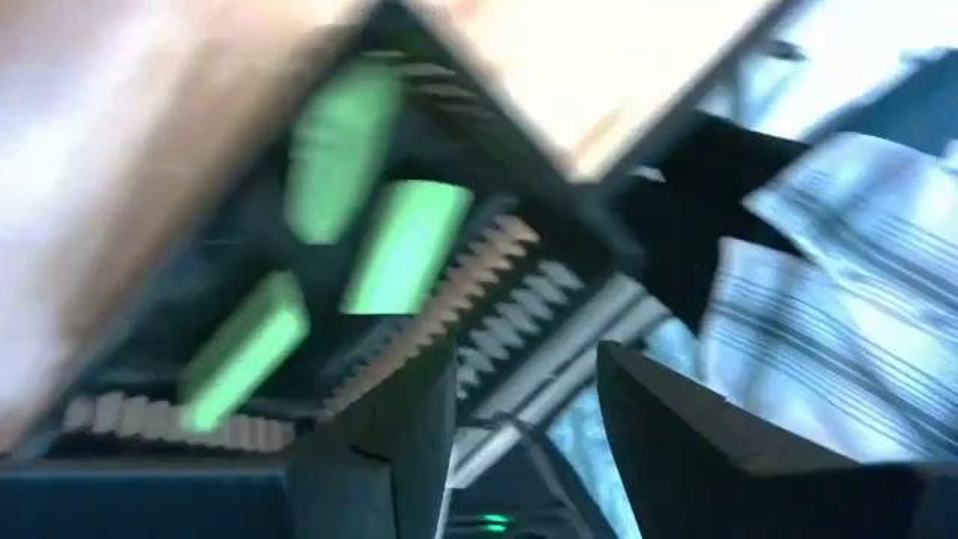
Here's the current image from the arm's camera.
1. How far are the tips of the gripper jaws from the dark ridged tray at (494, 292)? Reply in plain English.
Distance from the claw tips to the dark ridged tray at (494, 292) is estimated at 7 centimetres.
